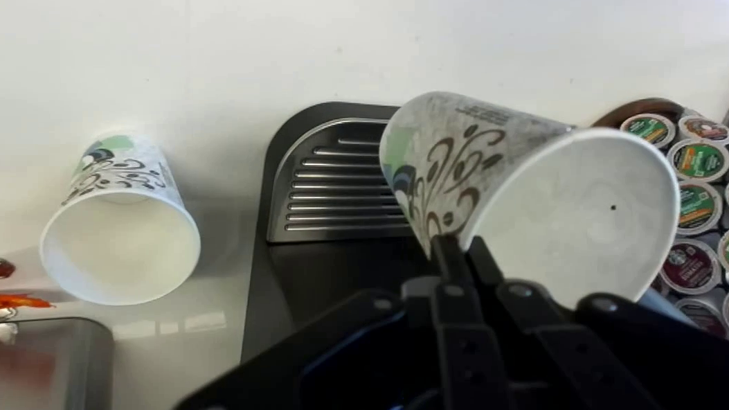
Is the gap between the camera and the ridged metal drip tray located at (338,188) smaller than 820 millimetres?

Yes

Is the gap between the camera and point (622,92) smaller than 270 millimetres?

No

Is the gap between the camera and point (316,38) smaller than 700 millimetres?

Yes

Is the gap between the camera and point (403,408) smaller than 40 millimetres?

No

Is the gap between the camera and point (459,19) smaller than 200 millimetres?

No

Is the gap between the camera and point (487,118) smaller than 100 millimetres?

No

